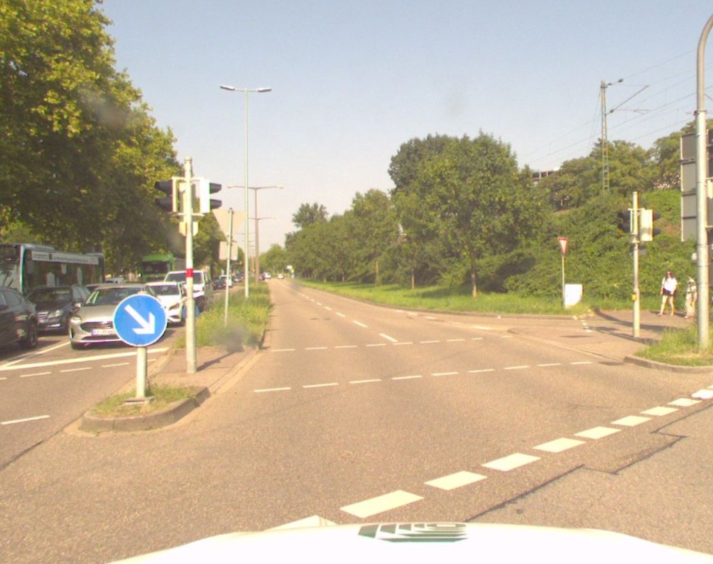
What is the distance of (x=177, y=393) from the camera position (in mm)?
8076

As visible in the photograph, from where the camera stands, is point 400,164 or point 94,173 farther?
point 400,164

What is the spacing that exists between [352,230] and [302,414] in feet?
190

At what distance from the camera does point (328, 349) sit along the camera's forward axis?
47.1 feet

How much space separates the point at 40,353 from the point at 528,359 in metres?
10.7

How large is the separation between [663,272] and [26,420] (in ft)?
83.9

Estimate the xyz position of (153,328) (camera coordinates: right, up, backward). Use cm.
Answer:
(-233, -53, -787)

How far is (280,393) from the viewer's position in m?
8.85

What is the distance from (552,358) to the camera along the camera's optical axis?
1214 centimetres

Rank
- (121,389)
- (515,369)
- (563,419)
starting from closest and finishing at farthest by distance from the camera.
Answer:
(563,419) → (121,389) → (515,369)

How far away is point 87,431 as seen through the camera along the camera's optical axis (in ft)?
23.3

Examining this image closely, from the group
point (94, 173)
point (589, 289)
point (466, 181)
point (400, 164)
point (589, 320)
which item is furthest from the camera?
point (400, 164)

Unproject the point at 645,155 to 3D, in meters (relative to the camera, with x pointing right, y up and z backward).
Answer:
(34.13, 14.64, -74.65)

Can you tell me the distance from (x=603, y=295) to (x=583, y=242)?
7339mm

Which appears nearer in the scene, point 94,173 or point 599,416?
point 599,416

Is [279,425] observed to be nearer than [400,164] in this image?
Yes

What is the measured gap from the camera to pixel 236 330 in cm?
1483

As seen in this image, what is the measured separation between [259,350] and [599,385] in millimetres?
7501

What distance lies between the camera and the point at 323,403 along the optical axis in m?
8.21

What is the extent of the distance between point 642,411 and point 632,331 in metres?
11.5

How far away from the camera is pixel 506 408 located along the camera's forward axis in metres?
7.58

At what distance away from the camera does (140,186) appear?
1741 inches

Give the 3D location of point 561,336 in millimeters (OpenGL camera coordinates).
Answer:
(5156, -1341, -16009)
